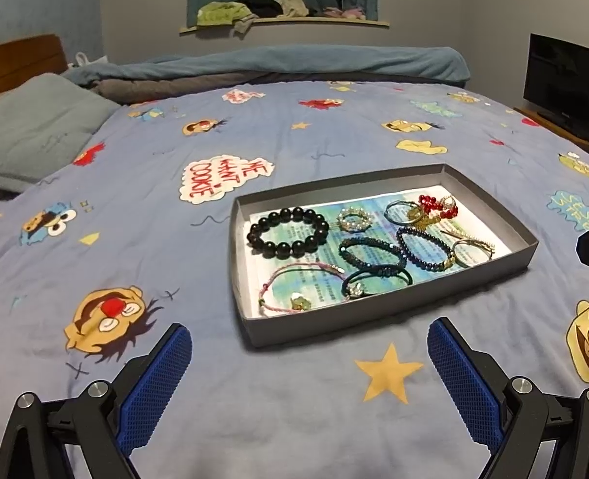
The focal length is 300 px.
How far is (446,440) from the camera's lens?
15.5 centimetres

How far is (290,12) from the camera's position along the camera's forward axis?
188.4cm

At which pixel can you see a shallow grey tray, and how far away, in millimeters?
[388, 304], 221 millimeters

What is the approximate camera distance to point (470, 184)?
338 millimetres

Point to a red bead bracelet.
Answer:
[437, 206]

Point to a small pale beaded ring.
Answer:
[354,220]

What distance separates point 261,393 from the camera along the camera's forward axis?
192mm

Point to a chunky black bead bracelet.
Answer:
[286, 231]

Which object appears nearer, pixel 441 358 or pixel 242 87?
pixel 441 358

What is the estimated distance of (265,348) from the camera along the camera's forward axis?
222 mm

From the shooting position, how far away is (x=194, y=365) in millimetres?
209

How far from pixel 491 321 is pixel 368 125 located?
537 millimetres

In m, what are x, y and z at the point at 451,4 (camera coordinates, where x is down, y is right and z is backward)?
(-2.040, 1.310, -1.719)

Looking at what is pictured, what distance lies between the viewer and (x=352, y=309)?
0.216 meters

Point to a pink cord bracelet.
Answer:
(296, 283)

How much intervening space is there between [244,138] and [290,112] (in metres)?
0.207

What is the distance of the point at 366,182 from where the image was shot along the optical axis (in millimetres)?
377

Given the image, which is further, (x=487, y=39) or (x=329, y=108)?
(x=487, y=39)

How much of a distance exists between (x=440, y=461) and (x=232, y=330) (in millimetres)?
190

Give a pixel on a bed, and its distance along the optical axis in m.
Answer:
[290,430], 0.172 m

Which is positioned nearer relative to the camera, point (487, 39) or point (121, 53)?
point (487, 39)

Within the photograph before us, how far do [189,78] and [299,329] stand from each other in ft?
3.764

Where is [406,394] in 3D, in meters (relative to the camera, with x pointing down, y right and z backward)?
(0.113, 0.080, -0.186)
